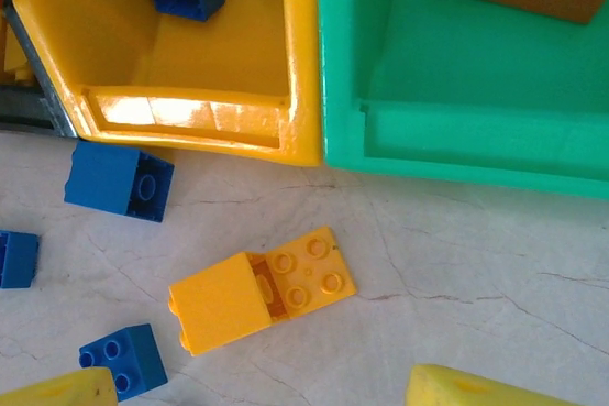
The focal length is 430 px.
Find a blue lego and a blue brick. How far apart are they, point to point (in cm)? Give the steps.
Blue lego: pixel (114, 179), depth ≈ 20.3 cm
Blue brick: pixel (129, 351), depth ≈ 20.3 cm
Gap in the image plane ≈ 8.1 cm
Depth gap = 20.3 - 20.3 = 0.0 cm
Total distance = sqrt(gap in the image plane^2 + depth gap^2) = sqrt(8.1^2 + 0.0^2) = 8.1 cm
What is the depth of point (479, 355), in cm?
16.9
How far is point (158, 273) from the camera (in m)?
0.225
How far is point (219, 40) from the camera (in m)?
0.221
